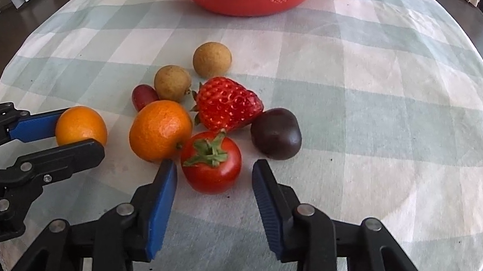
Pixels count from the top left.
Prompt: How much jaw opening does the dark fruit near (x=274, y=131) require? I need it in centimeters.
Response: 2.6 cm

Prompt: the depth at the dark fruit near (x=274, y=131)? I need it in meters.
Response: 0.120 m

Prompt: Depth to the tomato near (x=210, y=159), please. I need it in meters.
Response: 0.104 m

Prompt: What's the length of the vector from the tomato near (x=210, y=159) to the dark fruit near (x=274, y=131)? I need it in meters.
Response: 0.038 m

